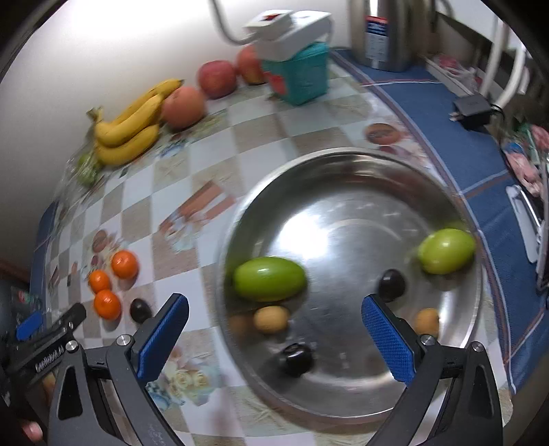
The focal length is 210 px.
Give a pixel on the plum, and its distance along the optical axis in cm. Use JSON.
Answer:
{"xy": [140, 309], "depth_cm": 18.2}

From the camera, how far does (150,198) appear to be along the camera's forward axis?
0.25m

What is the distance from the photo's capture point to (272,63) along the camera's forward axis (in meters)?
0.20

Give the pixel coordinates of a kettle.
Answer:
(389,32)

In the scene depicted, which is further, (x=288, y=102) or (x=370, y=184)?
(x=288, y=102)

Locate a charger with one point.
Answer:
[471,109]

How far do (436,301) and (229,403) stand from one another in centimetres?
21.6

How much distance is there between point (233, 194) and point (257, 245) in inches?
2.76

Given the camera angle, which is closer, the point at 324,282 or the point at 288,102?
the point at 324,282

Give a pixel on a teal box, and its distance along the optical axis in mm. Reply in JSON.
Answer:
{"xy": [303, 77], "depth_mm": 212}

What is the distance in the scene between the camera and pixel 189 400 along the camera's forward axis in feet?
0.51

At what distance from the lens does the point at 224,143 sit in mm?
254

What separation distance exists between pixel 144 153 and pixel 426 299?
1.462 feet

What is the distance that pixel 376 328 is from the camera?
0.09 meters

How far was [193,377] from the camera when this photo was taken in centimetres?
16.5

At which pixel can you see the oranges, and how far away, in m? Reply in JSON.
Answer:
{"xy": [107, 303], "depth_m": 0.186}

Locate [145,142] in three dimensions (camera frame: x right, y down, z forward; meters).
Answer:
(-0.216, -0.158, 0.284)

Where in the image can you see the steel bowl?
(456, 320)

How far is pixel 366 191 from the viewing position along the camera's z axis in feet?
0.62

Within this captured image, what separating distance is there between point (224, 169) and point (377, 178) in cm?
17.1

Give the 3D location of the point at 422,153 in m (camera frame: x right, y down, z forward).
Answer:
(0.180, -0.099, 0.192)

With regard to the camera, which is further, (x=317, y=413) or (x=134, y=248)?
(x=134, y=248)

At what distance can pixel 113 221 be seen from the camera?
0.26 meters
